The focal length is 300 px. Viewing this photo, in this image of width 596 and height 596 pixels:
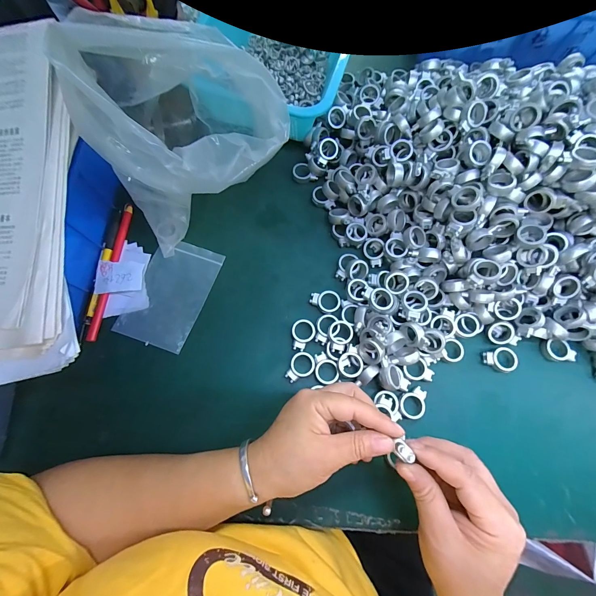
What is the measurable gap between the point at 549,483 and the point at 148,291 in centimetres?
46.5

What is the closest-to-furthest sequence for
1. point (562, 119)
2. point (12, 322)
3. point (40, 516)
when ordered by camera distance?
point (40, 516)
point (12, 322)
point (562, 119)

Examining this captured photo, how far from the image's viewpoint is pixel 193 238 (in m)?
0.358

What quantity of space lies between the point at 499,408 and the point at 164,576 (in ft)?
1.076

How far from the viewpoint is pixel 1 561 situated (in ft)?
0.513

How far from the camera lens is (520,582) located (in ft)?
2.755

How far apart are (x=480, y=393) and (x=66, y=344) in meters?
0.389

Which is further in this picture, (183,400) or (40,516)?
(183,400)

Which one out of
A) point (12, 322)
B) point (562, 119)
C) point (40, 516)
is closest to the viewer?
point (40, 516)

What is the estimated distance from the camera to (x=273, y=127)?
30.0 centimetres

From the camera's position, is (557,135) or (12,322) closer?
(12,322)

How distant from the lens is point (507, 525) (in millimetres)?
197

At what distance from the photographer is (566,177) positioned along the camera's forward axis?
29.6 cm

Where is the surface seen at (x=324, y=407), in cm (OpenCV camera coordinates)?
(2.1, 8.5, 23.2)

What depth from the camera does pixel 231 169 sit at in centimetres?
27.0

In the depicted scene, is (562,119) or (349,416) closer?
(349,416)

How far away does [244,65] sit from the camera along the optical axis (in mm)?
267

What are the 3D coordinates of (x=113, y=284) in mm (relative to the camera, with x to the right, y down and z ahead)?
(-205, -15, 329)

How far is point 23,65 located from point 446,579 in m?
0.502

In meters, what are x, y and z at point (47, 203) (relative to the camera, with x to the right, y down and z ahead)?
(-0.197, -0.074, 0.233)

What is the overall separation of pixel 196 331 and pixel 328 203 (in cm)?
22.1

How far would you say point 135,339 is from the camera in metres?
0.321

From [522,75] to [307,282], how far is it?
0.333 m
